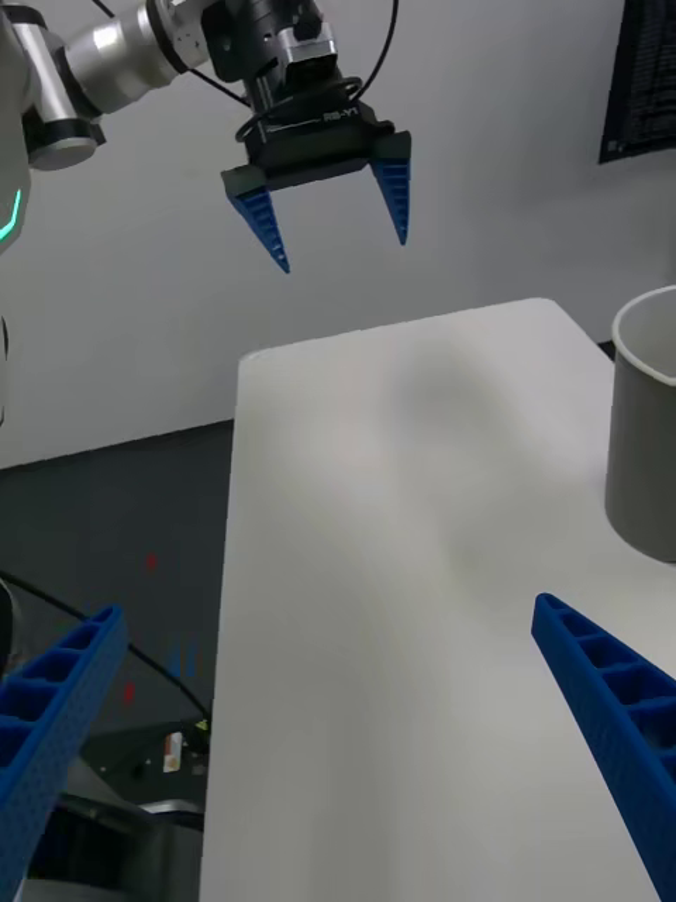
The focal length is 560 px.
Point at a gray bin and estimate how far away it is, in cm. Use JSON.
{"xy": [644, 423], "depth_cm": 49.5}
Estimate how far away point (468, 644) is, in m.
0.54
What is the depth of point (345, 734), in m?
0.49
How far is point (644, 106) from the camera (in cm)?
131.0
